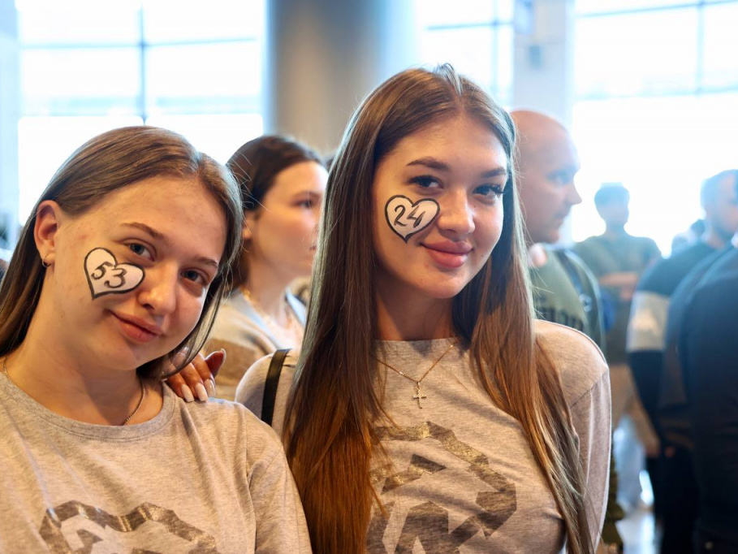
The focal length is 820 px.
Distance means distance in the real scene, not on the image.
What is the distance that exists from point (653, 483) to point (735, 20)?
553 cm

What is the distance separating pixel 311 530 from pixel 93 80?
8901mm

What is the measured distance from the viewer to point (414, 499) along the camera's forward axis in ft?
4.54

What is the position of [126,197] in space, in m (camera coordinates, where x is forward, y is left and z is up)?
(1.21, 0.36, 0.12)

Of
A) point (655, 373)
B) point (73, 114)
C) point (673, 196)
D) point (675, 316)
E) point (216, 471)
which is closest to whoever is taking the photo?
point (216, 471)

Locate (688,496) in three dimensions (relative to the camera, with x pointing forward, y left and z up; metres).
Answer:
(3.33, -1.28, -0.88)

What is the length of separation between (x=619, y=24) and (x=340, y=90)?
4.78 meters

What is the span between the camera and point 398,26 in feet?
14.8

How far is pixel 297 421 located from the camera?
1500 mm

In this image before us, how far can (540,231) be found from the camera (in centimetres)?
249

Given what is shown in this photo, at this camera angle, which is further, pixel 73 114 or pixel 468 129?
pixel 73 114

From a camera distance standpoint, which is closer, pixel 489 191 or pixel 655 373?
pixel 489 191

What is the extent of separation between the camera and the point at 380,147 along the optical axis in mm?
1488

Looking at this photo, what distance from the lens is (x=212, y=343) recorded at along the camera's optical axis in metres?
2.05

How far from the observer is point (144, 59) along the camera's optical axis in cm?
919

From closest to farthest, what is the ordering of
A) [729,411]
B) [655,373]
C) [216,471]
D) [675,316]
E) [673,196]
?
[216,471], [729,411], [675,316], [655,373], [673,196]

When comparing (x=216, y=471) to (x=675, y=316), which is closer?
(x=216, y=471)

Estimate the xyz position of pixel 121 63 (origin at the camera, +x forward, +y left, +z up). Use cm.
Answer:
(924, 280, 241)

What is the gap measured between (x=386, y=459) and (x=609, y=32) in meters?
7.63

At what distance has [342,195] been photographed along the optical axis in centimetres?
151

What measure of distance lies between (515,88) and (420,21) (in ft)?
10.8

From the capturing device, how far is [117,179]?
121cm

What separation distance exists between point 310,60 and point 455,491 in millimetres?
3392
